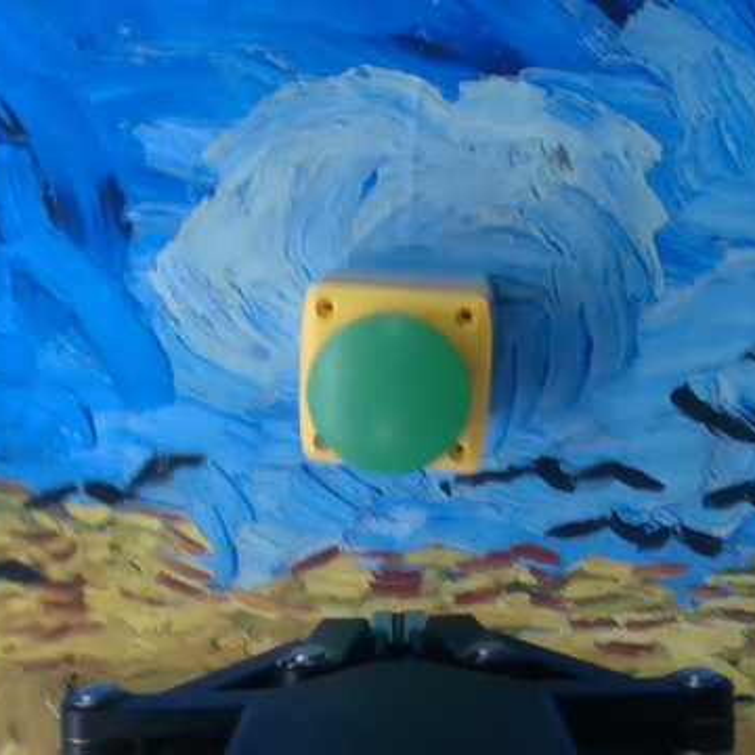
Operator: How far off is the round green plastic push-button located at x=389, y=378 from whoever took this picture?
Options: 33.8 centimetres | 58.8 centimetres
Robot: 33.8 centimetres
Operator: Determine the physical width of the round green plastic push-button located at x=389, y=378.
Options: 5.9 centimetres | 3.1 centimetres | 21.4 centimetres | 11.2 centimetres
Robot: 5.9 centimetres
